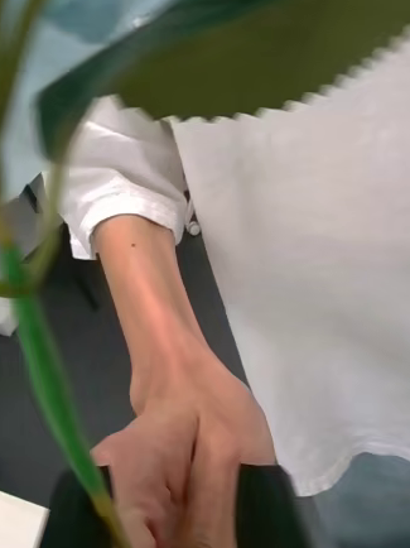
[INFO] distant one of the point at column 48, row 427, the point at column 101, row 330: The point at column 101, row 330.
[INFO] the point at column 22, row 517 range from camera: 0.56 metres.
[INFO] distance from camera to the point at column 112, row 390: 1.72 metres.
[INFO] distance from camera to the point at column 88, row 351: 1.94 metres.
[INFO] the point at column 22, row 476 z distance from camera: 1.54 metres.
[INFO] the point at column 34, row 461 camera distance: 1.58 metres.
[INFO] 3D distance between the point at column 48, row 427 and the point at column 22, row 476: 0.18 metres.
